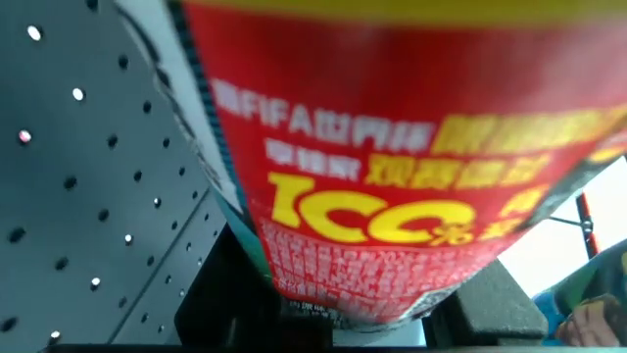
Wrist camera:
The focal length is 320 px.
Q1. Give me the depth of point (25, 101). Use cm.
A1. 10.3 centimetres from the camera.

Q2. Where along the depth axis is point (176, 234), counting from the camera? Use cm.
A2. 19.7 centimetres, roughly.

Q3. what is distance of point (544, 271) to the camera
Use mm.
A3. Depth: 238 millimetres.

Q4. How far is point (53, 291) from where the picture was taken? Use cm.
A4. The depth is 12.6 centimetres.

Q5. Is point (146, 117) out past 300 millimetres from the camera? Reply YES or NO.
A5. NO

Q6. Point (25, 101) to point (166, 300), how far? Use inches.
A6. Around 5.5 inches.

